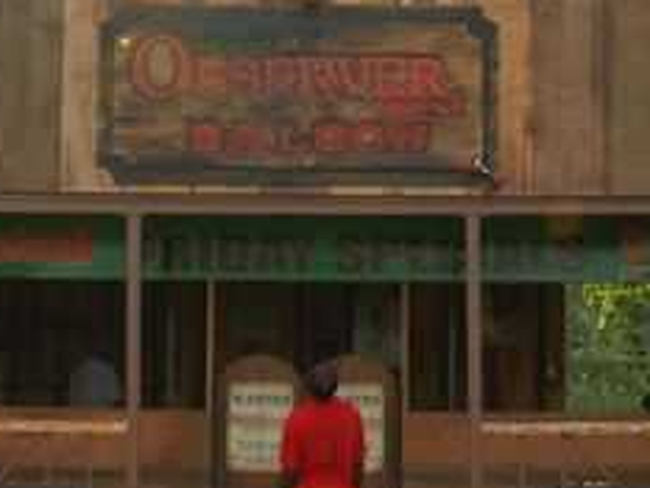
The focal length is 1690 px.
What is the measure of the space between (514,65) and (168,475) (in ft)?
11.9

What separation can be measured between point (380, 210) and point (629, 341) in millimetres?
29425

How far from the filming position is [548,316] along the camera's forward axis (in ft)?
50.2

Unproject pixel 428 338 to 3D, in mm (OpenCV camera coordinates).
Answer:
(901, 823, 14816)

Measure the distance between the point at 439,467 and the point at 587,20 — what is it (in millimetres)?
3137

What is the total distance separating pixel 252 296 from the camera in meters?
14.9

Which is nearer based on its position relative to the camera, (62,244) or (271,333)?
(62,244)

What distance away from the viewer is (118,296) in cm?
1521

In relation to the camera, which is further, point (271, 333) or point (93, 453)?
point (271, 333)

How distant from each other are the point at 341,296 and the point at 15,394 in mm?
3045

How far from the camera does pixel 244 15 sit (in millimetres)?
11116

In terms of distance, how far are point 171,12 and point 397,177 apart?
72.8 inches

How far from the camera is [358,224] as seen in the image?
11852 mm

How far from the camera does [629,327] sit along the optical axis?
123ft

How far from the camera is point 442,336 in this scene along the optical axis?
14789 millimetres

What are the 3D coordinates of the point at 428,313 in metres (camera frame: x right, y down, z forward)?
(0.90, 0.60, 14.79)

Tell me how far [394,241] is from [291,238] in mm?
722

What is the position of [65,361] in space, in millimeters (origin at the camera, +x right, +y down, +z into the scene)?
(-2326, 1045, 15286)

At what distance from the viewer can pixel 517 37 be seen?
11031 millimetres

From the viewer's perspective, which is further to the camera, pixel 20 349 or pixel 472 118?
pixel 20 349

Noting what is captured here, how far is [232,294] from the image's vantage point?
14.9 meters
